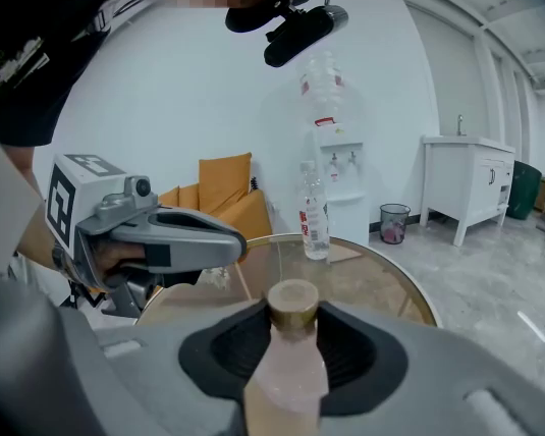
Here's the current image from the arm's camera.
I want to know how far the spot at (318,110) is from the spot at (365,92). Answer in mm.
Roughly 584 mm in a straight line.

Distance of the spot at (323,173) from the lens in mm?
Its depth is about 840 mm.

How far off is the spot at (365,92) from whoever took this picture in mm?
Approximately 887 mm.

